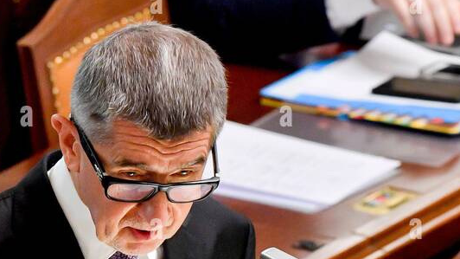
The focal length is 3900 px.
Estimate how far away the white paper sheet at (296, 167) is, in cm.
838.3
